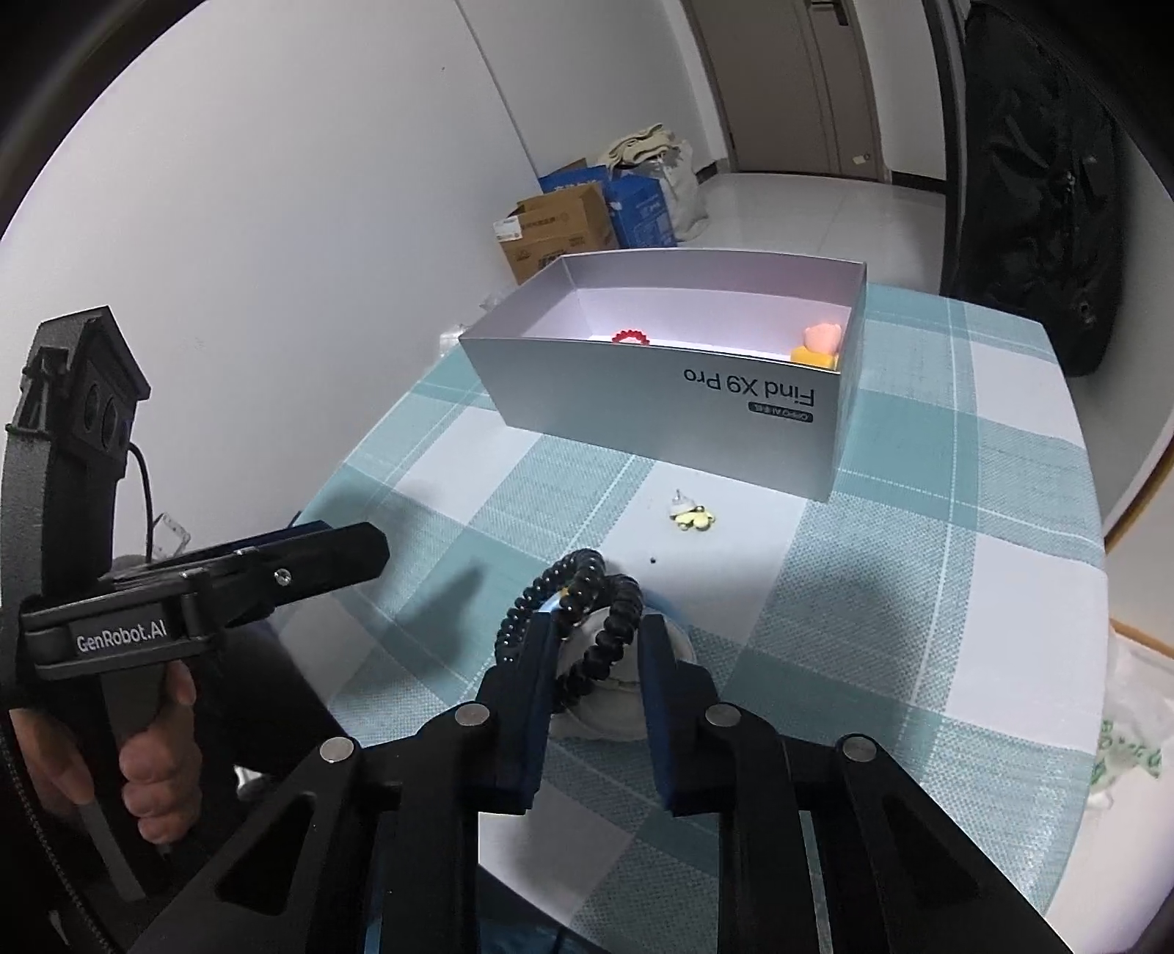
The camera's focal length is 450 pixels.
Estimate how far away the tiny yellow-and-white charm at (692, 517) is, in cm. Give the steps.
Real size ≈ 1.9 cm
Edge pixels: (670, 506), (711, 527)
Size in pixels = √((711 − 670)² + (527 − 506)²) = 46 px
Depth = focal length × real size / size in pixels = 450 × 1.9 / 46 = 18.6 cm
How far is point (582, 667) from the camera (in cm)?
11.5
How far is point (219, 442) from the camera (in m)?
0.684
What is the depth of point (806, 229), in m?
1.234
